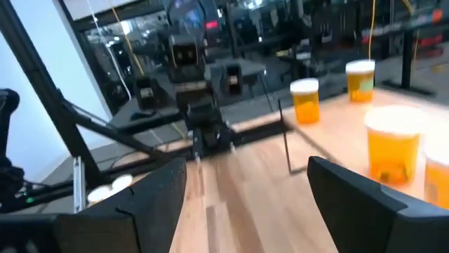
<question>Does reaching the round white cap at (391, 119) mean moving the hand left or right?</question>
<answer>right</answer>
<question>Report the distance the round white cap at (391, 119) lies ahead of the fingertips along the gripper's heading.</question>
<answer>105 millimetres</answer>
